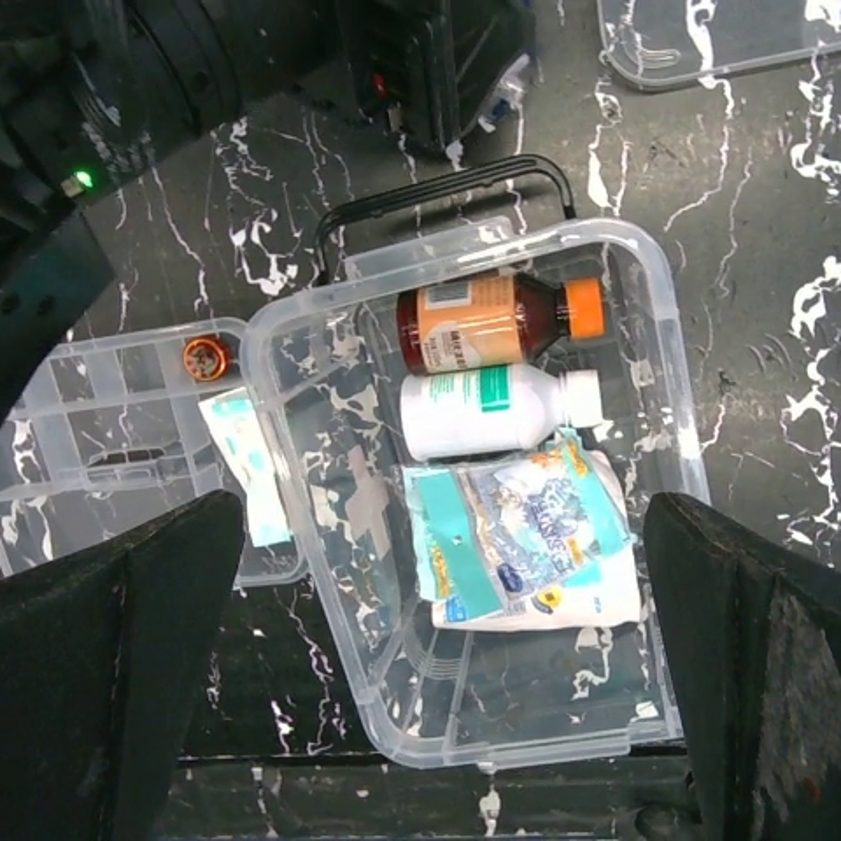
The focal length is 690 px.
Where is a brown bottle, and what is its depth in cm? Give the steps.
Position in the image: (484, 319)
Edges: (398, 331), (601, 305)
Apparent span = √((601 - 398)² + (331 - 305)²) = 205 px
True span ≈ 9.9 cm
Distance from the camera = focal length × true span / apparent span = 690 × 9.9 / 205 = 33.3 cm
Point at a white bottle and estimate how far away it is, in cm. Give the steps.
Position in the image: (503, 407)
Edges: (401, 419), (600, 398)
Apparent span = √((600 - 401)² + (419 - 398)²) = 200 px
True span ≈ 10.0 cm
Distance from the camera = focal length × true span / apparent span = 690 × 10.0 / 200 = 34.5 cm
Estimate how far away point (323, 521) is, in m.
0.293
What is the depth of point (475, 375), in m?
0.347
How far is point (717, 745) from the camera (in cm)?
10.8
